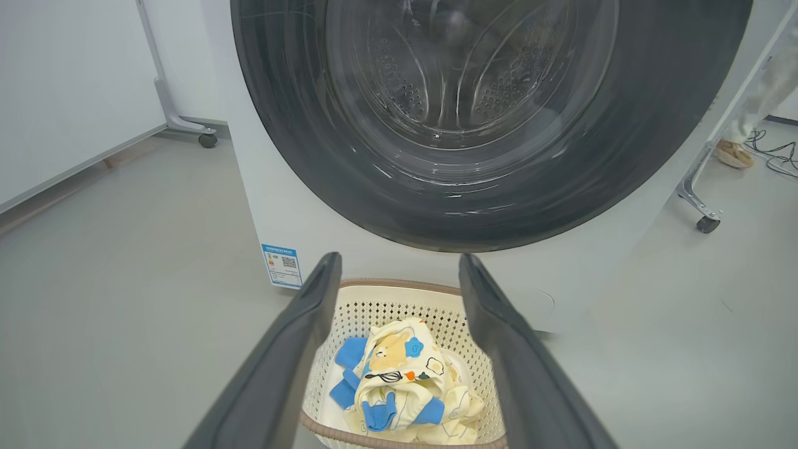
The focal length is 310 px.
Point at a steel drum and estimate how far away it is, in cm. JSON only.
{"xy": [448, 82], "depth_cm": 36.5}
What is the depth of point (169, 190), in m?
0.90
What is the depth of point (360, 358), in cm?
50.0
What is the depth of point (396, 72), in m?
0.36
